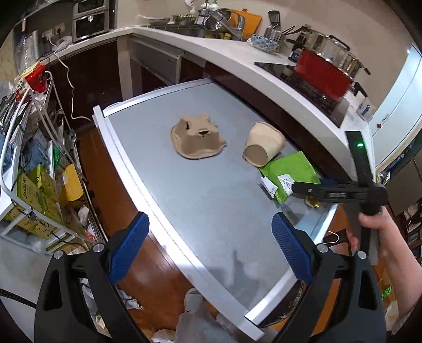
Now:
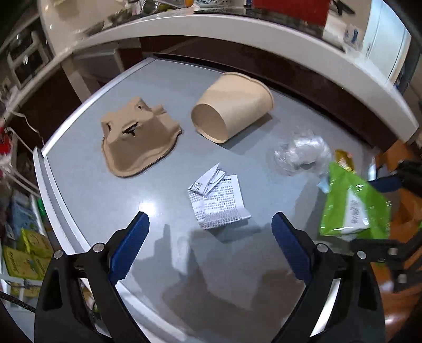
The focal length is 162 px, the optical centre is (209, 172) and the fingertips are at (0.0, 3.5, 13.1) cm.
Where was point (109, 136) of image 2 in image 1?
[188, 131]
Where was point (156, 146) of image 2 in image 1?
[211, 148]
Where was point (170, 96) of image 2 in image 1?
[220, 118]
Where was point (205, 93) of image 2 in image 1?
[251, 134]
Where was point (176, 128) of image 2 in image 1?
[223, 142]
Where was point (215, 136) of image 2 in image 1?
[256, 162]
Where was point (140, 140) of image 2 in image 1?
[204, 141]
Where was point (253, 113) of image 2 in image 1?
[275, 152]
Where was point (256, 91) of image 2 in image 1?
[278, 139]
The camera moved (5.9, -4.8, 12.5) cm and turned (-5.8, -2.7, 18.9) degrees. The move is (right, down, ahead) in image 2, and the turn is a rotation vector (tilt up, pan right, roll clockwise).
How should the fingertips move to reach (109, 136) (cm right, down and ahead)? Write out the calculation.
In image 1: (188, 131)
Lens distortion: too large to triangulate
Depth: about 14.8 cm
Right of the camera: about -10.8 cm
Down from the camera: about -3.8 cm
Offset = (right, down, depth) - fingertips = (-10.8, -3.8, 14.8) - (0.0, 3.5, 13.1) = (-10.8, -7.3, 1.7) cm
Is that point where the fingertips would close? no
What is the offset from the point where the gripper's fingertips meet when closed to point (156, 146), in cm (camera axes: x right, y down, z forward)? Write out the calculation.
In image 1: (211, 148)
Lens distortion: small
Corrected for the turn = (211, 148) rotated by (5.8, 2.7, -18.9) degrees = (208, 131)
Shift in x = 208 - 156 = 52 px
Pixels from centre = 208 - 209 = -1 px
Depth = (focal length * move right - pixels from centre * move ahead) / shift = (162 * 5.9 - (-1) * 12.5) / 52 = (955.8 - (-12.5)) / 52 = 968.3 / 52 = 18.6 cm
Right of the camera: about -6.3 cm
Down from the camera: about -3.2 cm
Offset = (right, down, depth) - fingertips = (-6.3, -3.2, 18.6) - (0.0, 3.5, 13.1) = (-6.3, -6.7, 5.5) cm
Is that point where the fingertips would close? no
